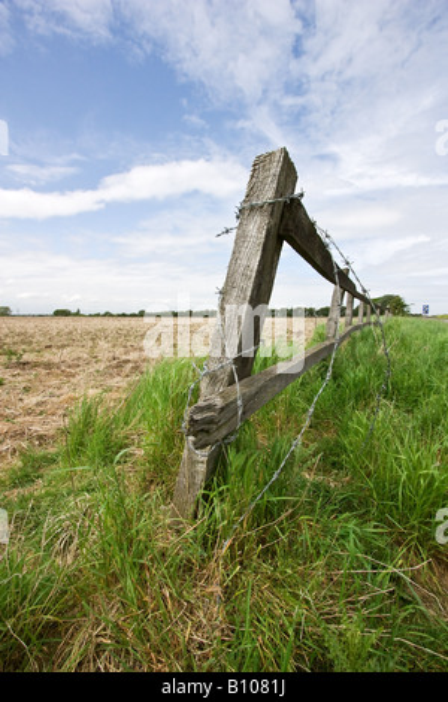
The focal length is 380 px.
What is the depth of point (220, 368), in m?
1.128
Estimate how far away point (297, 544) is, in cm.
113.9
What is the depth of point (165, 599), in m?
0.993
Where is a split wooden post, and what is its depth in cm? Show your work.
Location: (241, 306)
Edge pixels: (184, 516), (282, 148)
Size in pixels = √((282 - 184)² + (516 - 148)²) = 381 px
True size ≈ 115.0 cm
Distance = focal length × true size / size in pixels = 380 × 115.0 / 381 = 114.7 cm
